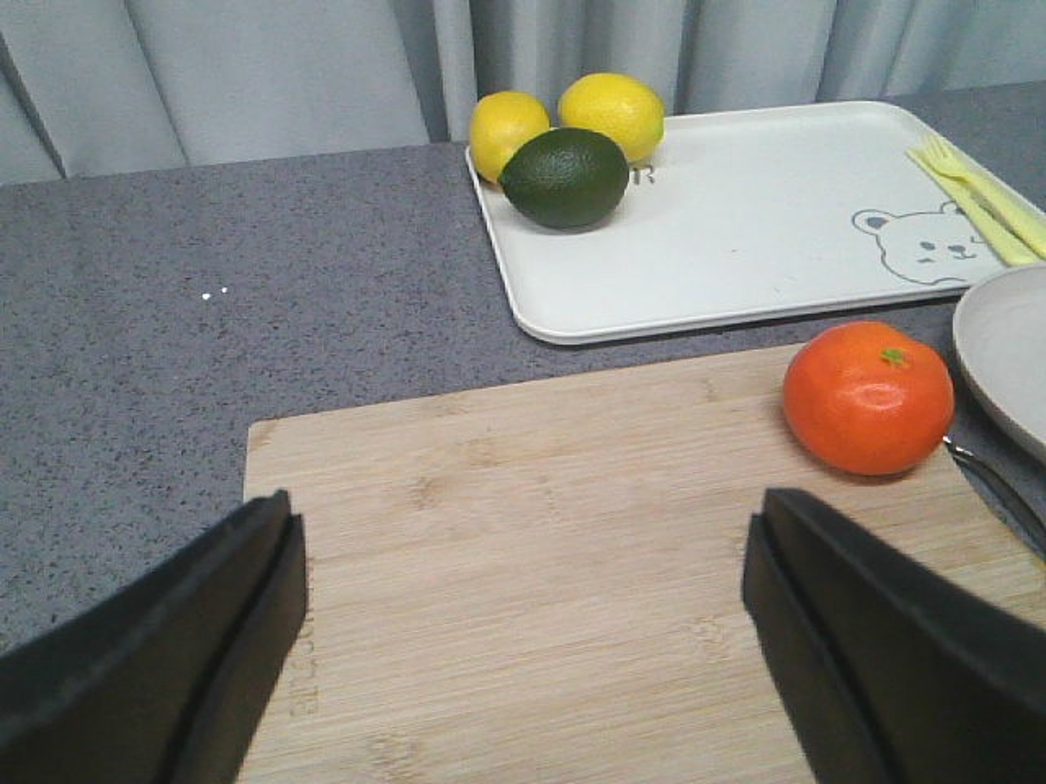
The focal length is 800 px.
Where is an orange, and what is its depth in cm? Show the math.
Position in the image: (868, 397)
Opposite edges: (831, 468), (902, 333)
Apparent size = sqrt((902 - 831)**2 + (468 - 333)**2) = 153 px
Actual size ~ 6.9 cm
Distance from the camera = focal length * actual size / apparent size = 800 * 6.9 / 153 = 36.1 cm
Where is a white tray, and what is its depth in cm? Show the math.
Position in the image: (754, 229)
Opposite edges: (492, 248), (946, 189)
Apparent size = sqrt((946 - 492)**2 + (248 - 189)**2) = 458 px
Actual size ~ 34.0 cm
Distance from the camera = focal length * actual size / apparent size = 800 * 34.0 / 458 = 59.4 cm
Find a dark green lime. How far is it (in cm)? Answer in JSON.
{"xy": [564, 178], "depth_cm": 51.2}
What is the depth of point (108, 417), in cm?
41.8
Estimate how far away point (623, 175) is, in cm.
53.0
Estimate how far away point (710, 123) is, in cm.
66.8
